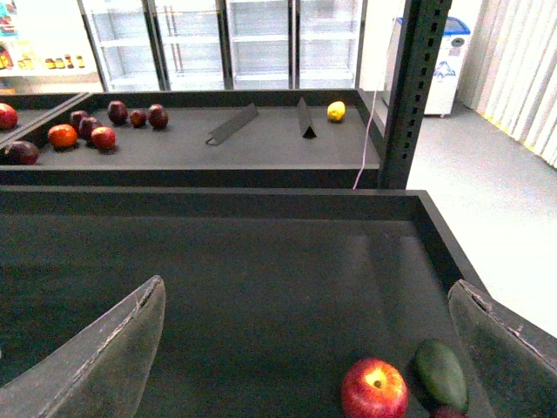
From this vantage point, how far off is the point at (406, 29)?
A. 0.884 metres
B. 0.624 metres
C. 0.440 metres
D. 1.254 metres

B

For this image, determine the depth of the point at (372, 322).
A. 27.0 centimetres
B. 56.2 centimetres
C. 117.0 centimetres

B

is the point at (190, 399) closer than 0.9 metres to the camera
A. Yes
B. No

A

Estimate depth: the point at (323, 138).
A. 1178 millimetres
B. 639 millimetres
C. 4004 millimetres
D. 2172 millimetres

A

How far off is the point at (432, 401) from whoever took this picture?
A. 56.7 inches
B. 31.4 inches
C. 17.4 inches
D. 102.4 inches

C

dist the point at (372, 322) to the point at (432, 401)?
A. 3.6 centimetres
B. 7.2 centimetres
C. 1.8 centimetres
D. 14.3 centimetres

D

